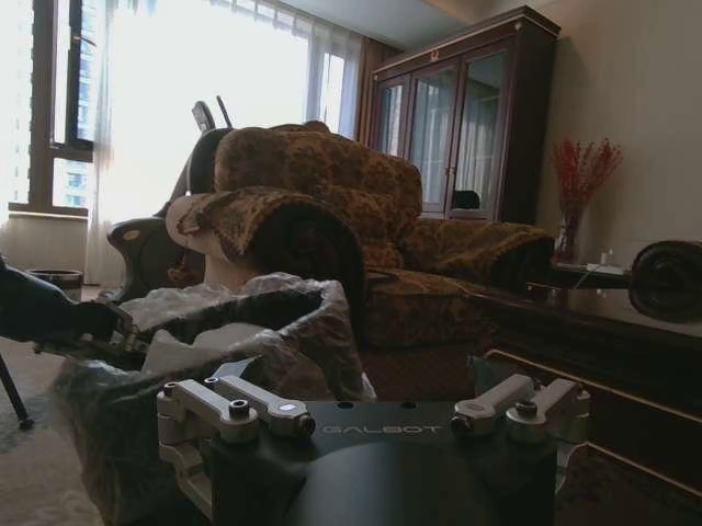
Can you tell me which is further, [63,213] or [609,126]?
[63,213]

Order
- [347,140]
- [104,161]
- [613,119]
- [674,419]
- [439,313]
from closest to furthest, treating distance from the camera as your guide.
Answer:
[674,419] → [439,313] → [347,140] → [613,119] → [104,161]

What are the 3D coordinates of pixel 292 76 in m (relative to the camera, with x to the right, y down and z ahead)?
(-0.449, -1.630, 3.653)

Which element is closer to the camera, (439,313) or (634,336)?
(634,336)

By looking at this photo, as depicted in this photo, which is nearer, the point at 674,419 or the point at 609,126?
the point at 674,419

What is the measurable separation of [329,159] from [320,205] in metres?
0.769

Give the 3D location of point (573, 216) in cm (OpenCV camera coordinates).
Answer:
(139.2, -30.5, 259.9)

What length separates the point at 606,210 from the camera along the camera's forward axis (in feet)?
8.527

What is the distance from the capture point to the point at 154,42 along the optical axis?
9.908 ft

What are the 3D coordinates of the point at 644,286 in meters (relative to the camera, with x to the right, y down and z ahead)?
(1.160, 0.078, 1.643)

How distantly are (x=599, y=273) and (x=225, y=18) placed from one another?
3.142 m

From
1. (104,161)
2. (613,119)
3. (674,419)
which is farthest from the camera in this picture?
(104,161)

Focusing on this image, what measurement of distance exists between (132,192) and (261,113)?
1.211m

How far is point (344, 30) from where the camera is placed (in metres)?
3.866

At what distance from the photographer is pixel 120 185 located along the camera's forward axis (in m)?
3.023

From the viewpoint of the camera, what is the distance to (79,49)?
283.0 centimetres

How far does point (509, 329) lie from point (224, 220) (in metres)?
0.726

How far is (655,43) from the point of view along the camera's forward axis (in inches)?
95.05

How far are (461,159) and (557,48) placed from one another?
3.143ft

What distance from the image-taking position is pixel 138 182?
3091mm

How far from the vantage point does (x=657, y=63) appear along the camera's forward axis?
2.401 meters

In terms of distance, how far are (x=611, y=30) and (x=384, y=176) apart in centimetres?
193.7

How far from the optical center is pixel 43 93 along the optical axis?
2.792 metres
